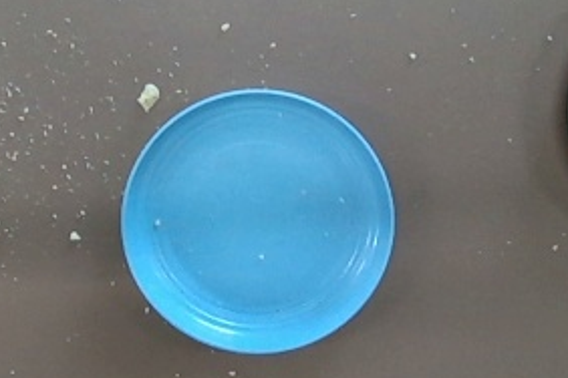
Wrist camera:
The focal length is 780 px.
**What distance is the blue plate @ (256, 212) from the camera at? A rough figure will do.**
Roughly 0.59 m from the viewpoint.

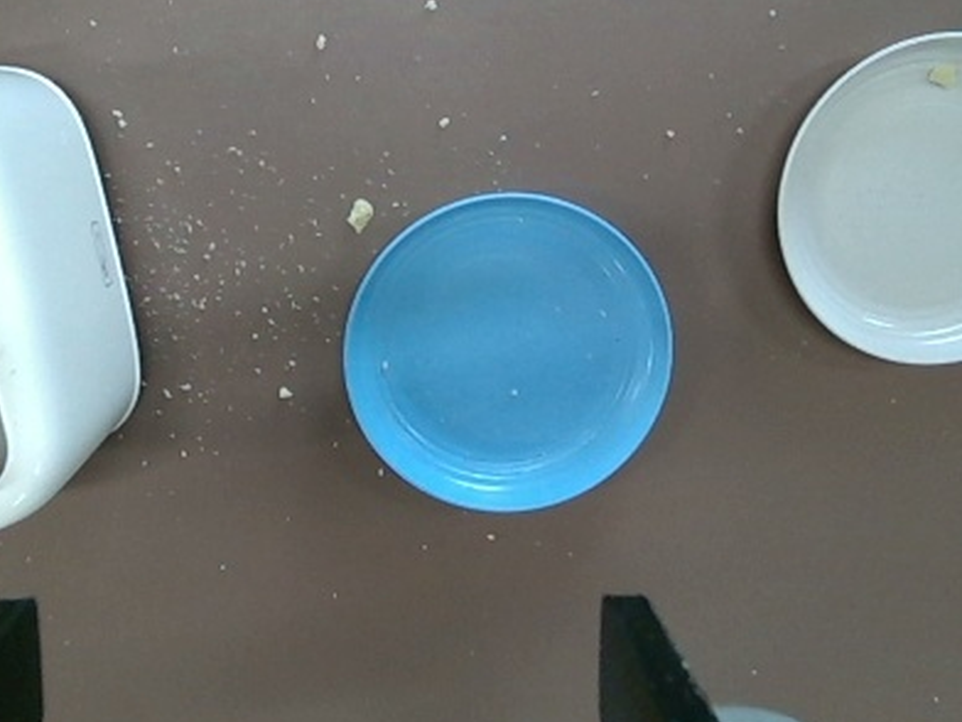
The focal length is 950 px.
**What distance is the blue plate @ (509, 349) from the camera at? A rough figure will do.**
Roughly 0.59 m from the viewpoint.

